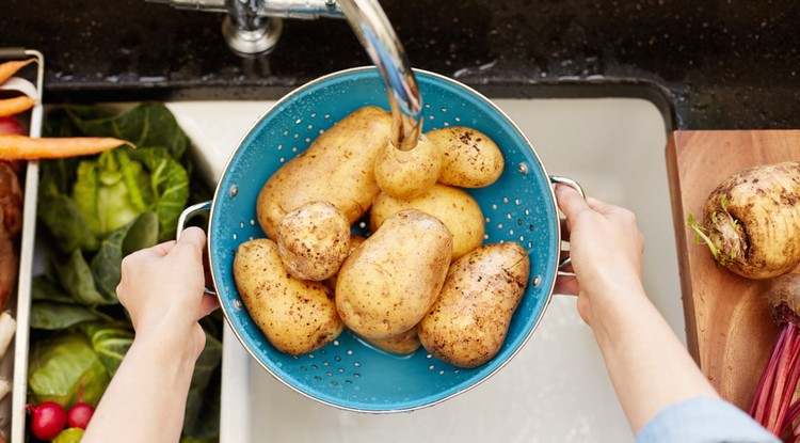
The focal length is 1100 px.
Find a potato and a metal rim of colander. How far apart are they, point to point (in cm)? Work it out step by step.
Potato: at (330, 171), depth ≈ 86.8 cm
Metal rim of colander: at (437, 399), depth ≈ 79.8 cm
Gap in the image plane ≈ 18.8 cm
Depth gap = 86.8 - 79.8 = 7.0 cm
Total distance = √(gap in the image plane² + depth gap²) = √(18.8² + 7.0²) = 20.1 cm
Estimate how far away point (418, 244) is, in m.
0.81
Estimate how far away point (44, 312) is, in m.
0.95
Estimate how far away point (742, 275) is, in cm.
88.5
